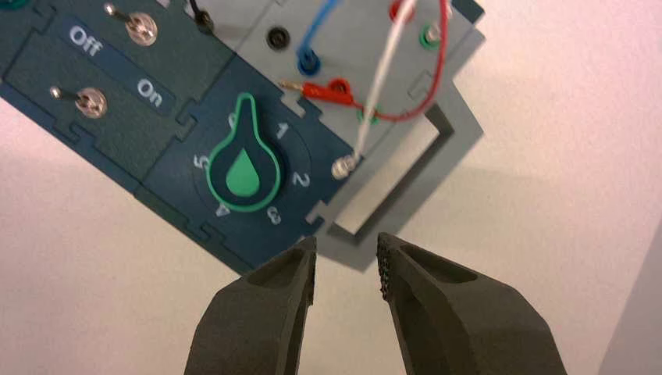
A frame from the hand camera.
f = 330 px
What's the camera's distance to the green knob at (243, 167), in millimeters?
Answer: 184 millimeters.
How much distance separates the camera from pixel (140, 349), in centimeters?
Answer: 32.1 centimeters.
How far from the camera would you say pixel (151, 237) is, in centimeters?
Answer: 30.3 centimeters.
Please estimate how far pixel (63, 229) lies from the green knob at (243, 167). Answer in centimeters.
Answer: 23.5 centimeters.
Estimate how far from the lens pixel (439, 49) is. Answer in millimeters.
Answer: 192 millimeters.
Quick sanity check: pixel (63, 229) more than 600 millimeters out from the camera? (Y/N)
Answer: N.
